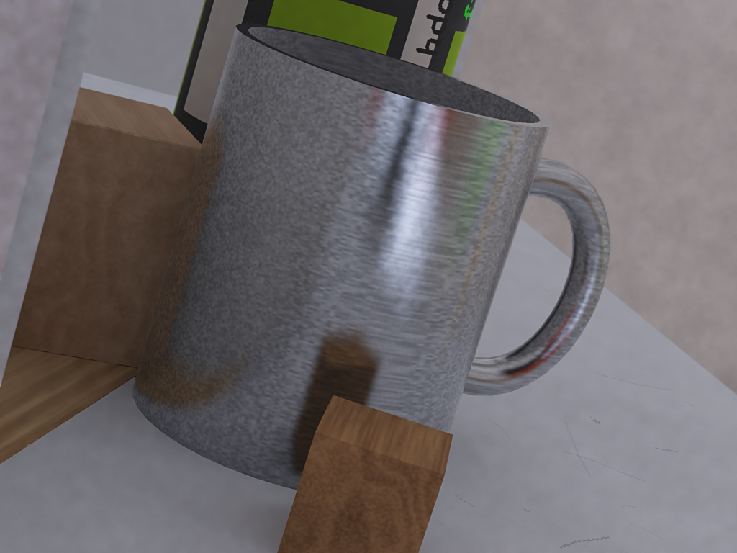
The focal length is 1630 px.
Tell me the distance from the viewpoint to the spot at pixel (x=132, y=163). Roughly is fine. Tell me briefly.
Roughly 398 millimetres.

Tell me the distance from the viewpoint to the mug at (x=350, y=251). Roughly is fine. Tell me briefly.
Roughly 357 millimetres.

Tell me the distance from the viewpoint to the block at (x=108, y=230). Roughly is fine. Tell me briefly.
Roughly 402 millimetres.

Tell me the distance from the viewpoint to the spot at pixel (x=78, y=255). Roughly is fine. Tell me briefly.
Roughly 401 millimetres.

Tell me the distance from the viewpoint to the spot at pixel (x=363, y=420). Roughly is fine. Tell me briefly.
Roughly 343 millimetres.

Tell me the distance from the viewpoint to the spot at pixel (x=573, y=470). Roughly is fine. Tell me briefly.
Roughly 446 millimetres.

